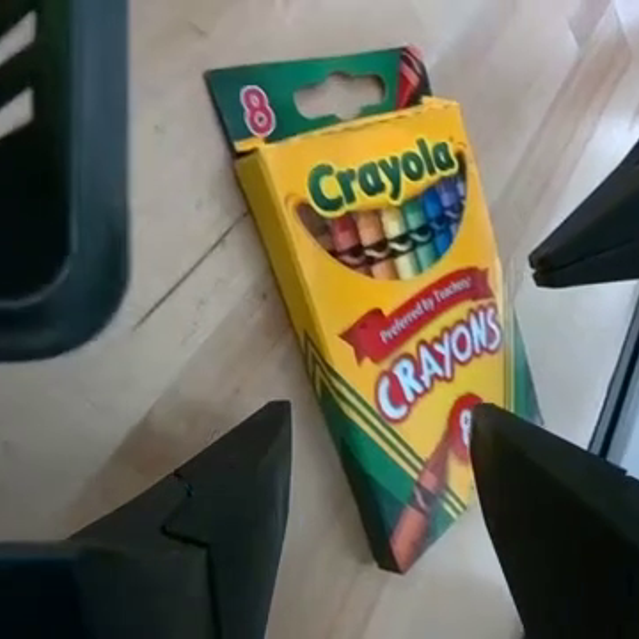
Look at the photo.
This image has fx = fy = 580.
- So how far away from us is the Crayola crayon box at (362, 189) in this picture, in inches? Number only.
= 5
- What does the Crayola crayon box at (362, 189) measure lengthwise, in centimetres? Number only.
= 11
